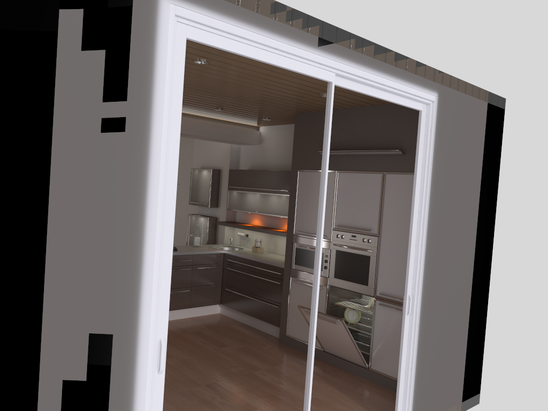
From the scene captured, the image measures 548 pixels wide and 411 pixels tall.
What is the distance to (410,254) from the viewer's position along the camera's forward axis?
3655 mm

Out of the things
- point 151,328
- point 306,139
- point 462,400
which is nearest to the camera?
point 151,328

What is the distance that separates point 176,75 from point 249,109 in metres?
3.36

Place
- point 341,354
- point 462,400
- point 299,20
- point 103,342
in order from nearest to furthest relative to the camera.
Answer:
point 103,342 < point 299,20 < point 462,400 < point 341,354

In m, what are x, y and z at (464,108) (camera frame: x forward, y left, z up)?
(3.93, -1.58, 0.80)

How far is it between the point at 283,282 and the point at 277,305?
1.10 feet

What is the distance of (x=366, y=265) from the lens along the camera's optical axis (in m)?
4.71

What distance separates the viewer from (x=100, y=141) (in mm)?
1955

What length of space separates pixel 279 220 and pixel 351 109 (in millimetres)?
2174

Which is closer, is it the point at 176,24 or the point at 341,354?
the point at 176,24

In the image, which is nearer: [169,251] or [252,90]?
[169,251]

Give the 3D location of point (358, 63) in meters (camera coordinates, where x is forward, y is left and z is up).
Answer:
(3.00, -0.54, 0.89)

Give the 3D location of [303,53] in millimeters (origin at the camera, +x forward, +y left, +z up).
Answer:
(2679, -165, 859)

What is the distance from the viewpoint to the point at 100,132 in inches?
76.8

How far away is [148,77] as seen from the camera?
207 cm

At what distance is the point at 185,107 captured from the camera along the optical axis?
569 centimetres

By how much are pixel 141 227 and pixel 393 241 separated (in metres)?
2.96

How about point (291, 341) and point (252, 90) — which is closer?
point (252, 90)

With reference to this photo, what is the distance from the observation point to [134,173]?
206cm

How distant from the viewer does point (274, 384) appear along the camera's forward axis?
4397 mm

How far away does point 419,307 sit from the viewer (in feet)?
12.1

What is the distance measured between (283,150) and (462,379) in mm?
3616

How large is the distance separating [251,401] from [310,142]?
2778 millimetres
